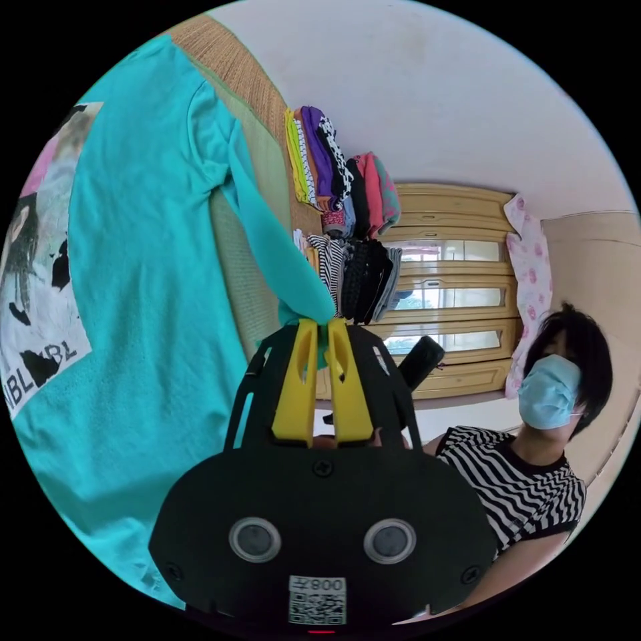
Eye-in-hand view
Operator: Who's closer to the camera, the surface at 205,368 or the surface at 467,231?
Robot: the surface at 205,368
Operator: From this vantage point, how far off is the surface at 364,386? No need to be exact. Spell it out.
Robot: eight centimetres
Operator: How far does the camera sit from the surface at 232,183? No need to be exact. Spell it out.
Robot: twenty-two centimetres
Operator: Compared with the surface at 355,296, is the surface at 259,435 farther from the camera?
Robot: no
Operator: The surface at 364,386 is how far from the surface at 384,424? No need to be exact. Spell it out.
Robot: two centimetres
